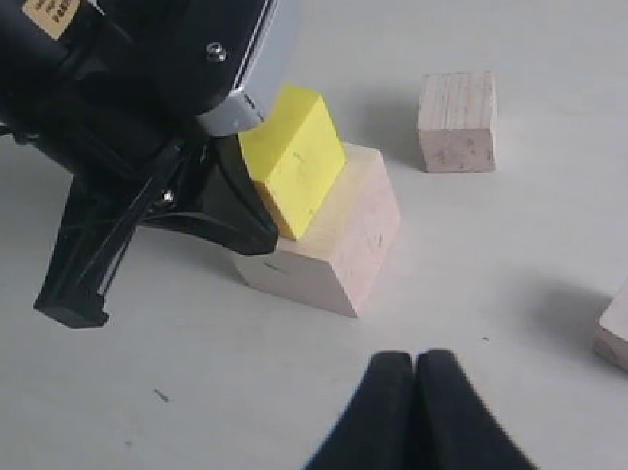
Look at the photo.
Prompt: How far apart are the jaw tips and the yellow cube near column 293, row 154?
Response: roughly 260 mm

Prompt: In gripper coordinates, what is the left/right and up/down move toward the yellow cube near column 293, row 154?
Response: left 56 mm / down 30 mm

